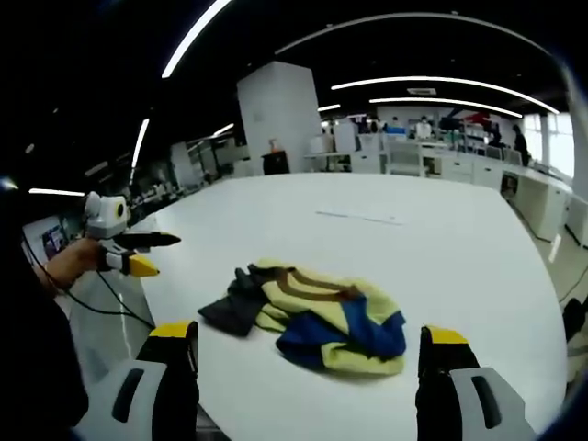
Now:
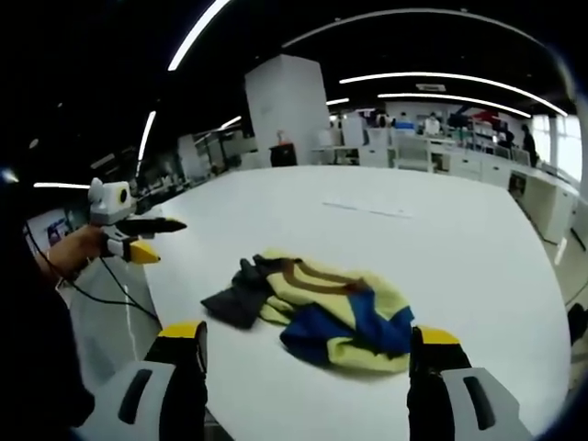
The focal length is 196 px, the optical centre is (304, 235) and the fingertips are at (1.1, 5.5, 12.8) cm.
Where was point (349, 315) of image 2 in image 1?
[342, 321]
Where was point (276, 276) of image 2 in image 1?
[270, 284]
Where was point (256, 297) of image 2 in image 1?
[252, 305]
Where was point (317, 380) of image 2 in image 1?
[312, 384]
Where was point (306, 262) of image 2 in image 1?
[300, 270]
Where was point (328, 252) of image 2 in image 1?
[321, 258]
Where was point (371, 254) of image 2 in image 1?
[363, 260]
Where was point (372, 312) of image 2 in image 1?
[365, 317]
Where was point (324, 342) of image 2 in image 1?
[319, 347]
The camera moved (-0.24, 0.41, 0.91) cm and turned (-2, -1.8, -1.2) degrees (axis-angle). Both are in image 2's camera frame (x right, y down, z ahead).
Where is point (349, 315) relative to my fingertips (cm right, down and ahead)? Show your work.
Same point in image 1: (342, 321)
Lens distortion: small
Corrected for the turn = (342, 321) rotated by (2, 1.8, 1.2) degrees = (346, 314)
Parallax in x = 346 - 349 = -3 px, too small to triangulate
Depth by eye ~ 21.4 cm
Right of the camera ~ 5.3 cm
Down from the camera ~ 9.5 cm
Offset = (right, down, depth) - fingertips = (5.3, 9.5, 21.4) - (1.1, 5.5, 12.8) = (4.2, 4.0, 8.6) cm
Between the fingers? no
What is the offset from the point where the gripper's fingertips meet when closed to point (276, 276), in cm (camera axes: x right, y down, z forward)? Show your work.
Same point in image 1: (270, 284)
Lens distortion: small
Corrected for the turn = (270, 284) rotated by (2, 1.8, 1.2) degrees = (276, 276)
Parallax in x = 276 - 276 = 0 px, too small to triangulate
Depth by eye ~ 31.2 cm
Right of the camera ~ -4.6 cm
Down from the camera ~ 6.6 cm
Offset = (right, down, depth) - fingertips = (-4.6, 6.6, 31.2) - (1.1, 5.5, 12.8) = (-5.7, 1.1, 18.4) cm
Between the fingers? no
